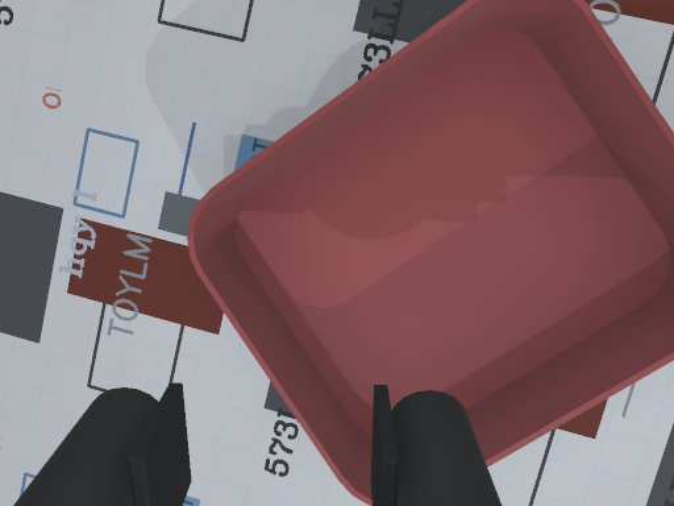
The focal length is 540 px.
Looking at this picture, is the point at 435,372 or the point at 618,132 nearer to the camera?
the point at 618,132

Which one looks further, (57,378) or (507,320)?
(57,378)

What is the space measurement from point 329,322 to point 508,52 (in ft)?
0.418

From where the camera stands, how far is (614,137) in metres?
0.193

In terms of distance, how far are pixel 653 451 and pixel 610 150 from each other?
0.121 metres

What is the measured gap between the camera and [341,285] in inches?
8.72

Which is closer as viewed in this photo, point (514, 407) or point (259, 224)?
point (514, 407)

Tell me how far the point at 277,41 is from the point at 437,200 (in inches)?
3.62

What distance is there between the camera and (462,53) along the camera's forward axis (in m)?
0.207

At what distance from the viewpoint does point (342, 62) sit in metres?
0.216

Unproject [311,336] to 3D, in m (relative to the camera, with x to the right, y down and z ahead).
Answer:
(-0.011, 0.035, 0.225)

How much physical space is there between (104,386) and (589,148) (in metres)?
0.228

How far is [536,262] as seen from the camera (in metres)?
0.211

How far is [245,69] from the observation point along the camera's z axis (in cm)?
22.1

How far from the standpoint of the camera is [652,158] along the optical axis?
6.94 inches

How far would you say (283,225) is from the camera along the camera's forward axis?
0.222m

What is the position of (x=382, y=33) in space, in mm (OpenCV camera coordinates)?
(18, -87, 213)
